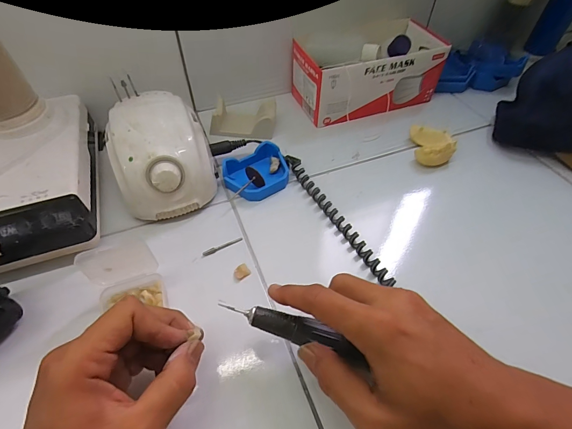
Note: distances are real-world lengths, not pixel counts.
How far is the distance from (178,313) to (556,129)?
502mm

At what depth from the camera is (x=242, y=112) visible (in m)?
0.490

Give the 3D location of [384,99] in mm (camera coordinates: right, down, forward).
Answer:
(138, -161, 461)

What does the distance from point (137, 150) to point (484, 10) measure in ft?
2.130

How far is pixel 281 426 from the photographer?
246 millimetres

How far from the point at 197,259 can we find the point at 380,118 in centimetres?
33.2

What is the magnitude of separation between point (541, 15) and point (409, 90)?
0.354 m

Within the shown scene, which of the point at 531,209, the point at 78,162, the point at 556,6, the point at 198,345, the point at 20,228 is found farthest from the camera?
the point at 556,6

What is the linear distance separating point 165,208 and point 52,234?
102 millimetres

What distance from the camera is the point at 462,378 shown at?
187 millimetres

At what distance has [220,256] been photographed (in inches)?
13.46

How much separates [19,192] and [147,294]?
0.500ft

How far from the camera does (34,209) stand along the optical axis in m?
0.297

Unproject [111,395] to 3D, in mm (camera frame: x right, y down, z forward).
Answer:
(-107, 111, 202)

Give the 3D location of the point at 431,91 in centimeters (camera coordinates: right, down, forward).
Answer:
(22.5, -19.0, 50.9)

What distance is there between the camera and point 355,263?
336 mm

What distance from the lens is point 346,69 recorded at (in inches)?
16.53

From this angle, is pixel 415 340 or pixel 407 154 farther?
pixel 407 154

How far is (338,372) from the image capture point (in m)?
0.215

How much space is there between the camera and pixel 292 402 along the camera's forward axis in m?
0.256

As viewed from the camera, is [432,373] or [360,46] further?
[360,46]

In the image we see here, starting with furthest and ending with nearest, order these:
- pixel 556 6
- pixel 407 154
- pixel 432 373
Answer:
pixel 556 6 → pixel 407 154 → pixel 432 373
